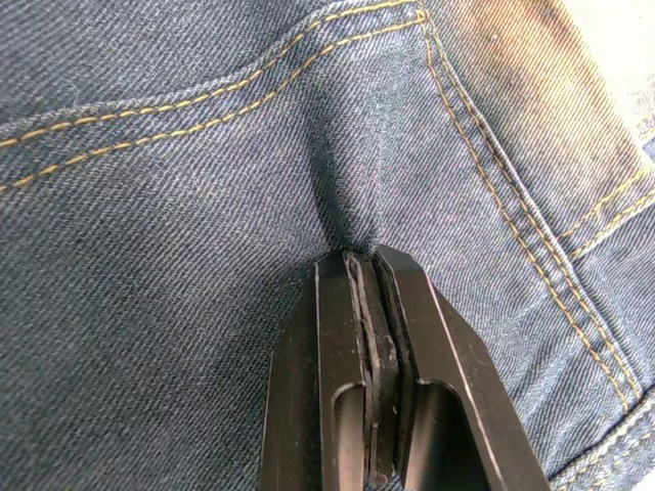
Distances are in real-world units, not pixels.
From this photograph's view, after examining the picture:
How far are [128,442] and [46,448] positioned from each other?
0.013 m

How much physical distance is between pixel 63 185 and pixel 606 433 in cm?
14.0

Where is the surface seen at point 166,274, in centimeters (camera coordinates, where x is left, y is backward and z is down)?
(3.2, -8.1, 0.7)

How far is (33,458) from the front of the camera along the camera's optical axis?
0.228 ft

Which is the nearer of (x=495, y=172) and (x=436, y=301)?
(x=436, y=301)

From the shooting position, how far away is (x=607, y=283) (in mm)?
110

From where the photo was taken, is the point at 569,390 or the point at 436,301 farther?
the point at 569,390

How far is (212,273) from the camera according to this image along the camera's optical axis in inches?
3.32

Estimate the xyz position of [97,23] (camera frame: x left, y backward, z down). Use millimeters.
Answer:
(45, -79, -43)

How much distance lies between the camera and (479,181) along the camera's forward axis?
0.104m

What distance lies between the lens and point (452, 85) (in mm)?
105

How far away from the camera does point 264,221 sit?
0.090m

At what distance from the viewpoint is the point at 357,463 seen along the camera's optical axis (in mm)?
61

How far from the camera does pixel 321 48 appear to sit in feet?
0.285

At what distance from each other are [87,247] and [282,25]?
6.2 cm

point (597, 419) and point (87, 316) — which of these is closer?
point (87, 316)

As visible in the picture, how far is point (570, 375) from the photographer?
0.340 feet

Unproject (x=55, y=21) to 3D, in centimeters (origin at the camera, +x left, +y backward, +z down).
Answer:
(5.2, -7.7, -4.2)

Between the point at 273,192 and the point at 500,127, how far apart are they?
6.4 centimetres

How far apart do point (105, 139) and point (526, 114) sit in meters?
0.103
